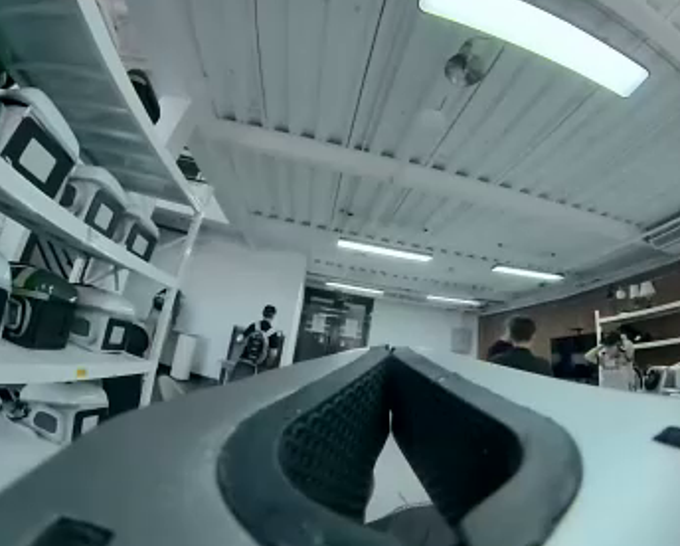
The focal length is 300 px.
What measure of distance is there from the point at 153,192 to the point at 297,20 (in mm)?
1302

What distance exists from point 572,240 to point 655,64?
116.04 inches

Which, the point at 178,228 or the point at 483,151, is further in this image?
the point at 178,228

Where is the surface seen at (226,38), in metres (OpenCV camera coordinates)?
(-0.828, -1.497, 1.580)

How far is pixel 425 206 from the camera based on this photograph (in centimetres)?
326.7

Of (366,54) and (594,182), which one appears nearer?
(366,54)

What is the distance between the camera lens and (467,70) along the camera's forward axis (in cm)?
109.3

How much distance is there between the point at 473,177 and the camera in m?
2.576

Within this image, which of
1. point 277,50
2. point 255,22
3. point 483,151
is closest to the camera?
point 255,22

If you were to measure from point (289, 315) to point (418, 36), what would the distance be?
476.6 cm

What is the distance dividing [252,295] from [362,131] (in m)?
3.843

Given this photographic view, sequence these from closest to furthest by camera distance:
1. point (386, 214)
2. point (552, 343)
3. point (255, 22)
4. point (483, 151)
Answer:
point (255, 22), point (483, 151), point (386, 214), point (552, 343)

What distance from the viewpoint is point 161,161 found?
1.148m

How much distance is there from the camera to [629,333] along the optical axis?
314.8 cm

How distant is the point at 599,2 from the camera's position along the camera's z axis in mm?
752

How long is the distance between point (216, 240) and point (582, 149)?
5.531 m

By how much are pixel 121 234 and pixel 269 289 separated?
421.4 centimetres

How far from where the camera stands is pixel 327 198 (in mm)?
3580

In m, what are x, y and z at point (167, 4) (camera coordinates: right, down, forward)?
(-1.083, -1.443, 1.200)

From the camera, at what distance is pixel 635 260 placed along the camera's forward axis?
3497 mm

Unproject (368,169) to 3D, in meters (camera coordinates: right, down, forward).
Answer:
(0.237, -0.903, 2.487)

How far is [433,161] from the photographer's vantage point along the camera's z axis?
2.456 m

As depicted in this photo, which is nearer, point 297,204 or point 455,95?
point 455,95
